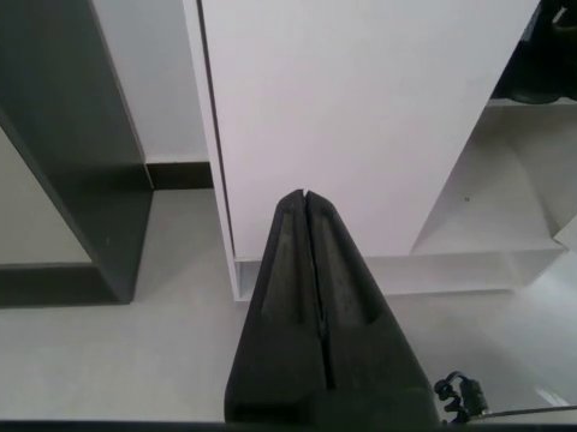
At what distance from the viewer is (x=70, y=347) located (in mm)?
452

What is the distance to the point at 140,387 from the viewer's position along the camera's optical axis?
1.414 feet

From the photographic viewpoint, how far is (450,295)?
51.3cm

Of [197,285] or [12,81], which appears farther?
[197,285]

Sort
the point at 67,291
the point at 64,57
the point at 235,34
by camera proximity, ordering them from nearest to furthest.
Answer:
the point at 235,34, the point at 64,57, the point at 67,291

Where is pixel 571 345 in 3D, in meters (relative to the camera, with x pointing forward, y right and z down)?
(0.483, 0.342, 0.157)

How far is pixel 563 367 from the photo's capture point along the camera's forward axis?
1.536 ft

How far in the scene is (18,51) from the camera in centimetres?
27.0

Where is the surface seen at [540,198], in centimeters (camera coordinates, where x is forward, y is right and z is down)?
(45.5, 28.5, -2.0)

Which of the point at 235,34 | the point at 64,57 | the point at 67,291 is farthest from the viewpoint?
the point at 67,291

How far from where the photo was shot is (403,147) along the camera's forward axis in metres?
0.294

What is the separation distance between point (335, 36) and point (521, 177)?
1.197 ft

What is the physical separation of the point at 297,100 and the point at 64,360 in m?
0.407

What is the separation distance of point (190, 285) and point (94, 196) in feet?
0.565

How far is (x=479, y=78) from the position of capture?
0.252 meters

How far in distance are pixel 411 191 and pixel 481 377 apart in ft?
0.884

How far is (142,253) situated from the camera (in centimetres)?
53.0

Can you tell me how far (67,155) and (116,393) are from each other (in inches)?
10.48

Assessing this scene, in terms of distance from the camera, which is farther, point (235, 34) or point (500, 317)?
point (500, 317)

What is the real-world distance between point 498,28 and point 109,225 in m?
0.390

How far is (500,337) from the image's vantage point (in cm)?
48.5

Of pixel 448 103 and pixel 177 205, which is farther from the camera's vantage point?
pixel 177 205

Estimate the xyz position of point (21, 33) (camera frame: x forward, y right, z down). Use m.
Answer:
(0.274, -0.192, -0.132)
